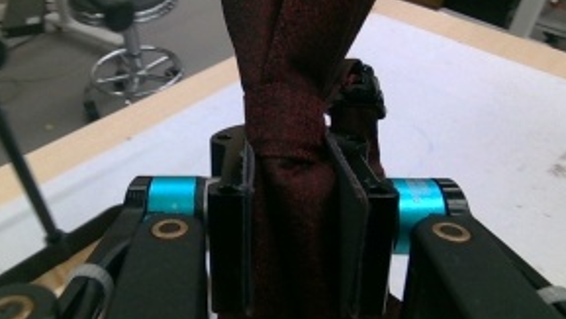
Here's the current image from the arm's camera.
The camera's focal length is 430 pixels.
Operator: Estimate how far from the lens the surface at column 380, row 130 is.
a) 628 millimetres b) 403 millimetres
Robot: b
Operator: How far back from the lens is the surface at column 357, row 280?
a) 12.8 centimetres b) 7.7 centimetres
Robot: b
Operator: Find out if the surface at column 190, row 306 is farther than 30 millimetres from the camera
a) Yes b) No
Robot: a
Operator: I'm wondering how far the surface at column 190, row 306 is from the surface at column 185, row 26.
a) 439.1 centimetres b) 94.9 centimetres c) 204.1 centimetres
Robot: c
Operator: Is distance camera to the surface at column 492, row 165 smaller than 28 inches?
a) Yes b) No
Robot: a
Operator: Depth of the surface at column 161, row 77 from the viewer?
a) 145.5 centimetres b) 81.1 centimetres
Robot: a
